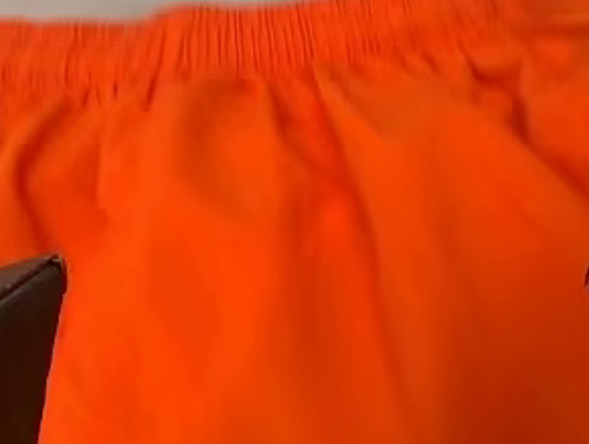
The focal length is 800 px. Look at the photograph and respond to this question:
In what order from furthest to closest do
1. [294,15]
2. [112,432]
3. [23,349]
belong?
[294,15] > [112,432] > [23,349]

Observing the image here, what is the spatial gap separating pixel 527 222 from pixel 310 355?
65mm

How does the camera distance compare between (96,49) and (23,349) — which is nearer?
(23,349)

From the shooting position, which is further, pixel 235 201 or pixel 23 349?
pixel 235 201

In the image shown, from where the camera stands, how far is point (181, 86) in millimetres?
268

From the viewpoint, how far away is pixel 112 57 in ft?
0.913

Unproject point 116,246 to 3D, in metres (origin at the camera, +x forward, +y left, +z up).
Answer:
(0.228, 0.051, -0.007)

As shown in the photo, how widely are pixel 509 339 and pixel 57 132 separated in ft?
0.512

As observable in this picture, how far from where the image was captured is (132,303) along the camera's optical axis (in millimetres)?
218

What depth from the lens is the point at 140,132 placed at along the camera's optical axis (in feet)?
0.839

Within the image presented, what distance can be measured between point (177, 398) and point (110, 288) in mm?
39

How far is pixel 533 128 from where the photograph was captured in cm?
22.8

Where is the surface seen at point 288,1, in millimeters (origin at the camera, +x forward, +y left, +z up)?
(305, 3, 83)

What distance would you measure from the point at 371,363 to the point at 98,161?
11.1 centimetres

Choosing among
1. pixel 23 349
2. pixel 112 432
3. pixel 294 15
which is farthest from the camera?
pixel 294 15

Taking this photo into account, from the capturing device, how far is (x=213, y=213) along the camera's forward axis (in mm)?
229

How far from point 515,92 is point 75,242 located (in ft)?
0.447

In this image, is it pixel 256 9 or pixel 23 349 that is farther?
pixel 256 9

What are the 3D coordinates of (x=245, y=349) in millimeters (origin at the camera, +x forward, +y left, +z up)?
(206, 13, -33)

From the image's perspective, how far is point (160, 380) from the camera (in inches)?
8.09

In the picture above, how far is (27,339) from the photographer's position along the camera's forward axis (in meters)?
0.087

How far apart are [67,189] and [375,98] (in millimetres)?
99

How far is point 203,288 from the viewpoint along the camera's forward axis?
0.216 m
